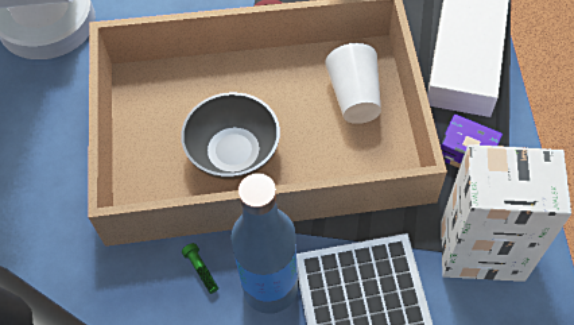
From the camera's viewpoint, the closer of the bowl at 231,135 and the bottle at 264,247 is the bottle.
In camera coordinates, the point at 317,252 has a depth of 82.7cm.
Of the point at 395,82 and the point at 132,213, the lower depth value goes to the point at 132,213.
From the viewpoint of this photo, the point at 310,14 is 93.4cm away.
